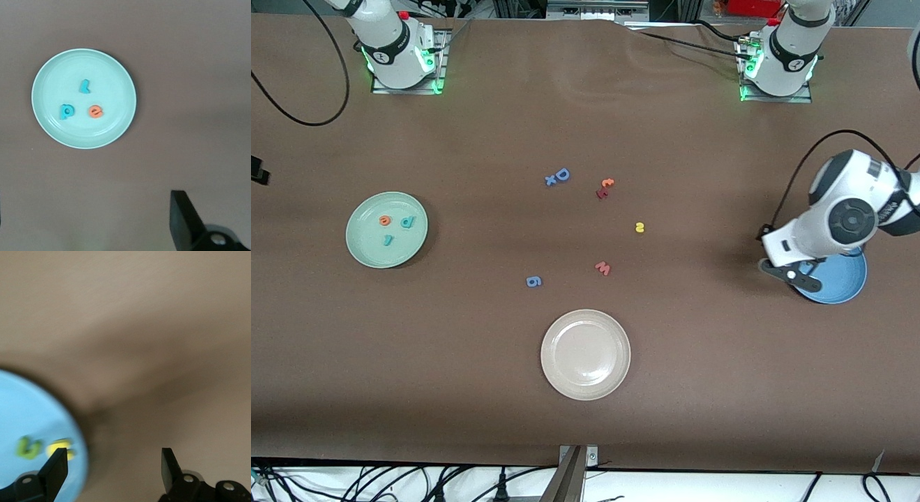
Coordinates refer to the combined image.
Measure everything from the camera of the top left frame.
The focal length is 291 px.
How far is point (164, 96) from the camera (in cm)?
56.3
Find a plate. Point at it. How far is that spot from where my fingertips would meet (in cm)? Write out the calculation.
Where the fingertips would meet: pixel (87, 196), depth ≈ 16.4 cm
Plate: pixel (112, 79), depth ≈ 55.4 cm
Forward = object depth - fingertip depth = 55.4 - 16.4 = 39.0 cm
Right of the fingertips ≈ 2.2 cm
Down from the fingertips ≈ -8.3 cm
Distance = sqrt(forward^2 + right^2 + down^2) = sqrt(39.0^2 + 2.2^2 + (-8.3)^2) = 39.9 cm
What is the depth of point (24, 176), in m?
0.63
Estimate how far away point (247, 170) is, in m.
0.59
